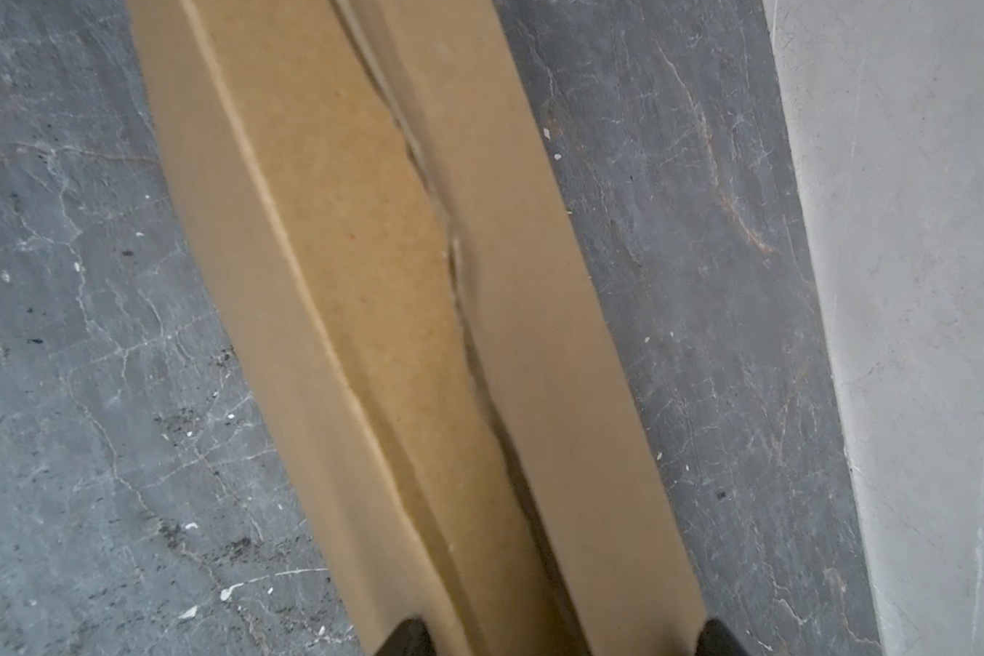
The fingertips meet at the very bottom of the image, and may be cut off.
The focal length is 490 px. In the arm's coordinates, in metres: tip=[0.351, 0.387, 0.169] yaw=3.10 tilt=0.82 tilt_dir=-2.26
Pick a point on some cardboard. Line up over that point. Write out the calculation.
Cardboard: at (372, 211)
Spot straight below the gripper: (557, 642)
Gap right in the image ≈ -0.040 m
Gap up in the image ≈ 0.068 m
Image right, in the arm's axes = (cos(yaw), sin(yaw)) = (cos(3.10), sin(3.10)) = (-0.999, 0.042)
Image up, in the arm's axes = (-sin(yaw), cos(yaw)) = (-0.042, -0.999)
Move = gap right × image right + gap up × image up = -0.040 × (-0.999, 0.042) + 0.068 × (-0.042, -0.999) = (0.037, -0.070) m
Goal = tip + move = (0.351, 0.387) + (0.037, -0.070) = (0.388, 0.317) m
Distance to move = √(0.037² + (-0.070)²) = 0.079 m
Already lined up (within 0.02 m)? 0.079 ≥ 0.02, so no
